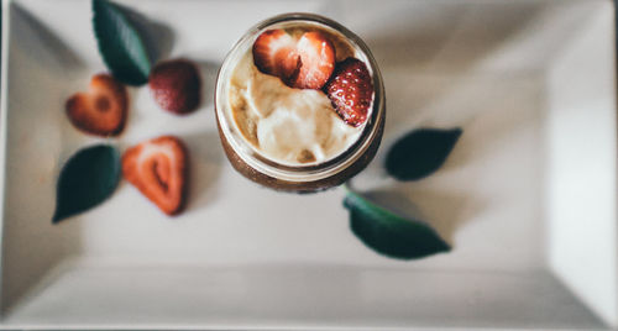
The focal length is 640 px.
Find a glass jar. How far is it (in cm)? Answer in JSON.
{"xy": [298, 172], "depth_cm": 29.7}
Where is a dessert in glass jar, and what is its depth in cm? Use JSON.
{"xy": [299, 104], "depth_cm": 29.4}
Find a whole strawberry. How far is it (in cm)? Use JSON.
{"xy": [351, 90], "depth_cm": 30.2}
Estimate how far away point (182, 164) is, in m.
0.383
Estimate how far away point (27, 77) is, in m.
0.376
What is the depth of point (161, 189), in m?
0.383
